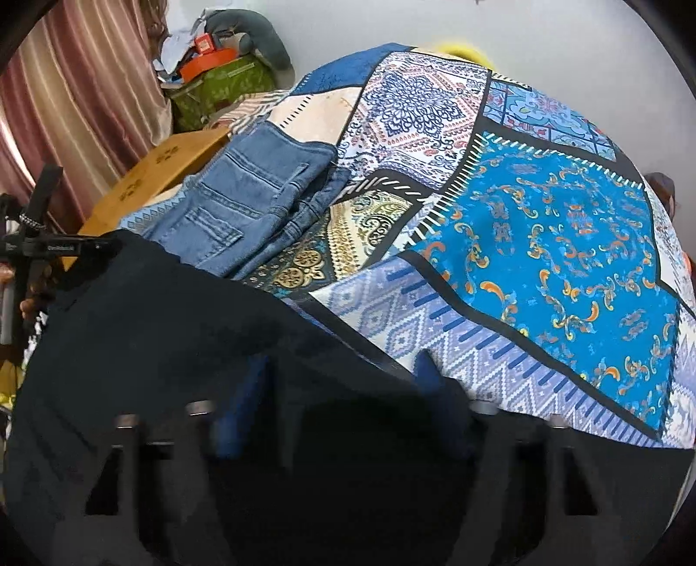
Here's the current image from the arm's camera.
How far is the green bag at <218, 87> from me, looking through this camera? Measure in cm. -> Around 91.0 cm.
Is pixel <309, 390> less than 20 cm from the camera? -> Yes.
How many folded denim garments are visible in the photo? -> There is one folded denim garment.
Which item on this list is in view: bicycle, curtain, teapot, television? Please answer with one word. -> Curtain
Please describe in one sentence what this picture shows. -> The picture shows black fabric and folded blue denim clothing on a bed with a colourful patchwork-patterned cover, with a striped curtain and a pile of belongings in the background.
